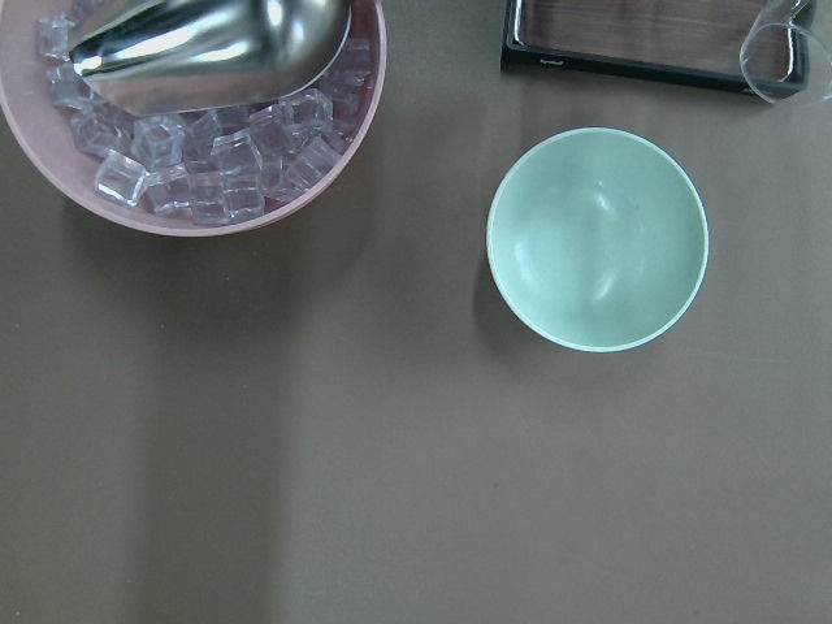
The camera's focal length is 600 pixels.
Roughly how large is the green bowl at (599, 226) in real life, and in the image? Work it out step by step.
Actual size ≈ 13.4 cm
Edges: (598, 129), (598, 351)
Apparent size = 351 - 129 = 222 px
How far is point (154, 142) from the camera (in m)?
0.34
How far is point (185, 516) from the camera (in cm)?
38.7
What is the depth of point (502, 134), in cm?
41.4
